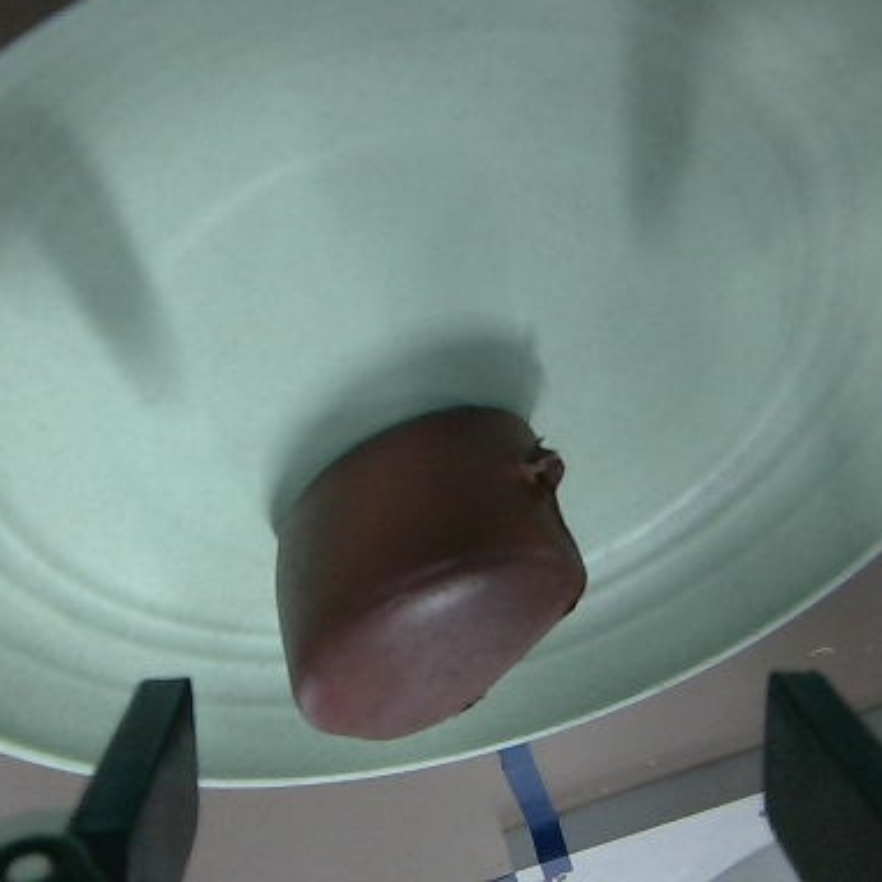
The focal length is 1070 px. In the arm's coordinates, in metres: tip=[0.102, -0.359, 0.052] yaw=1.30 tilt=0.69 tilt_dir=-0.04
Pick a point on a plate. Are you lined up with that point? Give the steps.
Plate: at (655, 163)
Where the gripper would land if lowered vertically: (453, 631)
Gap right in the picture ≈ 0.039 m
Gap up in the picture ≈ 0.059 m
Picture right, in the arm's axes = (cos(yaw), sin(yaw)) = (cos(1.30), sin(1.30)) = (0.267, 0.964)
Picture up, in the arm's axes = (-sin(yaw), cos(yaw)) = (-0.964, 0.267)
Move = gap right · picture right + gap up · picture up = 0.039 · (0.267, 0.964) + 0.059 · (-0.964, 0.267) = (-0.046, 0.053) m
Target = tip + move = (0.102, -0.359) + (-0.046, 0.053) = (0.056, -0.306) m
Length of the move = √((-0.046)² + 0.053²) = 0.070 m
Lined up (within 0.02 m)? 0.070 ≥ 0.02, so no
